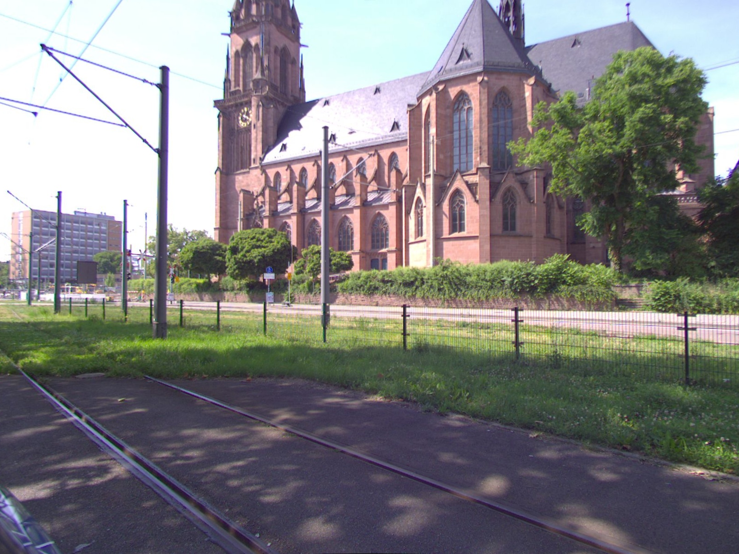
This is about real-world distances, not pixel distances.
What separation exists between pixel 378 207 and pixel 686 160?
3430 centimetres

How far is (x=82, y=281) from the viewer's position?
64302 millimetres

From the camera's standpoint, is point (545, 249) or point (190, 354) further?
point (545, 249)

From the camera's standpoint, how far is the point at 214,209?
253 ft

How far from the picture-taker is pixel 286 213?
65.9 metres

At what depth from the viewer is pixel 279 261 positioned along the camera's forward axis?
48340 millimetres

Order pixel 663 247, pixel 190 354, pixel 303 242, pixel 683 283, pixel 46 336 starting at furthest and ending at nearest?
pixel 303 242, pixel 663 247, pixel 683 283, pixel 46 336, pixel 190 354

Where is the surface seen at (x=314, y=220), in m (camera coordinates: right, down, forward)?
(-7.41, -7.40, 62.34)

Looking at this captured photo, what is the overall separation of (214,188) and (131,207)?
4861 centimetres

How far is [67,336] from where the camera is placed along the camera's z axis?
14850 millimetres

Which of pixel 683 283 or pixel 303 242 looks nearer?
pixel 683 283

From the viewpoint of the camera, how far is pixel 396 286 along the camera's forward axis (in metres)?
37.7

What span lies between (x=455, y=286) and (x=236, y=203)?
53.2 metres

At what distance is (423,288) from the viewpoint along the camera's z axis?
35766 mm

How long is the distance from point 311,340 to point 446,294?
864 inches

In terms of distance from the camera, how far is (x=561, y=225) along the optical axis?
43.1 m

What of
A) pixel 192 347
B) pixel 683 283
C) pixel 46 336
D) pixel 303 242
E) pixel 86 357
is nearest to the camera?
pixel 86 357

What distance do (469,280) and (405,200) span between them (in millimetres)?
15485

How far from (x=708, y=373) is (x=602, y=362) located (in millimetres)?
1589

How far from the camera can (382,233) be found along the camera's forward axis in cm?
5743

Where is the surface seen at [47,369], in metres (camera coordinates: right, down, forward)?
(-5.75, 1.60, 8.29)

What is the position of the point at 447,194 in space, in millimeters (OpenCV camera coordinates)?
(7059, -7254, 41482)

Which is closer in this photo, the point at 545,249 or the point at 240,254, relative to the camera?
the point at 545,249
